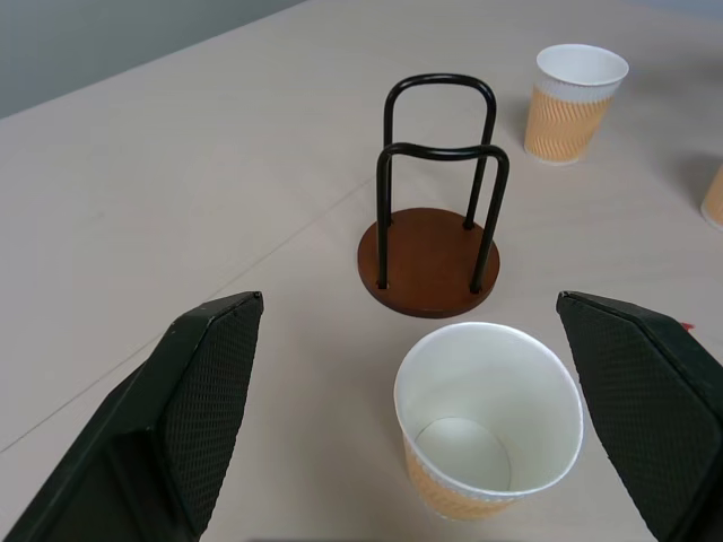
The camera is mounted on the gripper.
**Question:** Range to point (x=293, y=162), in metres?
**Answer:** 0.434 metres.

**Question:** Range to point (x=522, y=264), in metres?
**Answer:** 0.336 metres.

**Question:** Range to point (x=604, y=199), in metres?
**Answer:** 0.378 metres.

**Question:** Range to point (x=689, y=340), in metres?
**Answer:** 0.071 metres.

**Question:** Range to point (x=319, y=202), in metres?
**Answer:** 0.394 metres.

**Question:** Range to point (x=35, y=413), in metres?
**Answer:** 0.278 metres.

